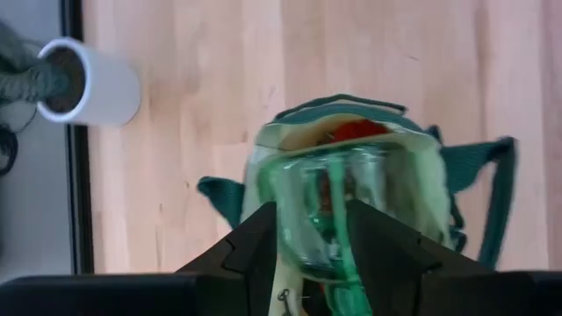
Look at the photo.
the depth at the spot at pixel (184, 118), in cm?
Approx. 35.4 cm
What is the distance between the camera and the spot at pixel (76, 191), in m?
Approx. 0.394 m
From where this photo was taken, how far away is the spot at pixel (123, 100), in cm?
Approx. 35.1 cm
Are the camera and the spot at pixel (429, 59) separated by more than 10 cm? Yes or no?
Yes
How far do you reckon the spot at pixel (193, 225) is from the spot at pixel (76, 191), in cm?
Approx. 18.7 cm
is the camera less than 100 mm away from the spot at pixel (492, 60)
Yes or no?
No
